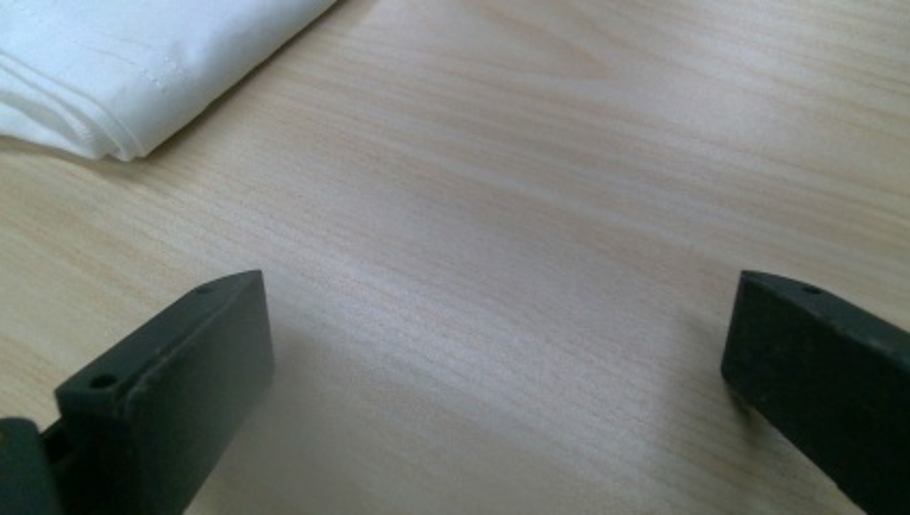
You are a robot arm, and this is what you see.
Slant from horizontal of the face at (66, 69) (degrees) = 4 deg
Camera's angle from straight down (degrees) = 26 deg
